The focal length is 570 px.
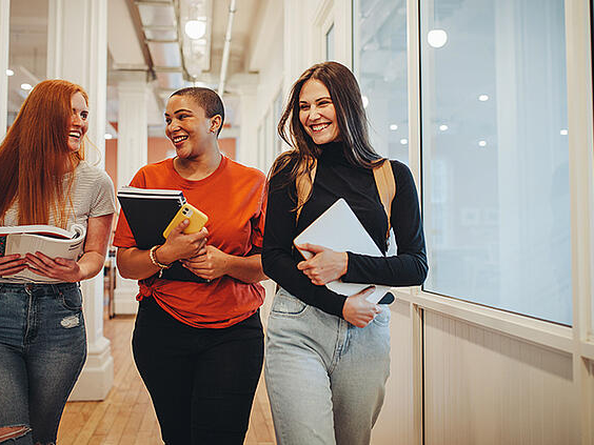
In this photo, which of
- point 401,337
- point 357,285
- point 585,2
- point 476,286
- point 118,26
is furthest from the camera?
point 118,26

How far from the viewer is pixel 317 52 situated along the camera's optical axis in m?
3.62

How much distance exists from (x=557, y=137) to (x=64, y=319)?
53.9 inches

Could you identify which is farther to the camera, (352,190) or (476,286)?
(476,286)

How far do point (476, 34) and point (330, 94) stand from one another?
61cm

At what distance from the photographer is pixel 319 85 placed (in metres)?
1.52

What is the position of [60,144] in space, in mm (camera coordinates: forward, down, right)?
(1625, -225, -682)

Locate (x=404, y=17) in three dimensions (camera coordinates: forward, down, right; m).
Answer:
(2.39, -0.87, 0.45)

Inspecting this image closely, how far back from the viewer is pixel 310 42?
12.1ft

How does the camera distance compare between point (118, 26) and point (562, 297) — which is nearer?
point (562, 297)

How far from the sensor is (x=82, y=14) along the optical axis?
12.2ft

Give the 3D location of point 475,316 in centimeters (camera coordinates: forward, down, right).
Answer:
(163, 27, 51)

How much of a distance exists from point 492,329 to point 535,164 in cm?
46

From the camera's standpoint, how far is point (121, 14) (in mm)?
5537

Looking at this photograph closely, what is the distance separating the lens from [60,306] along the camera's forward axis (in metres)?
1.57

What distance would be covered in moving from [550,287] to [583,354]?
0.76 feet

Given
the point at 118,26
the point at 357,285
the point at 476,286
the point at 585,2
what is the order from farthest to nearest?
the point at 118,26
the point at 476,286
the point at 357,285
the point at 585,2

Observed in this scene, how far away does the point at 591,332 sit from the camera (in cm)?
117

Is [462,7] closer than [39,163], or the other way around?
[39,163]

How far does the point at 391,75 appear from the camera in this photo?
2.55 meters

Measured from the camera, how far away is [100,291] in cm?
393

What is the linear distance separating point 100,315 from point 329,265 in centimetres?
294

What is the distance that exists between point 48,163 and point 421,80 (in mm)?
1359
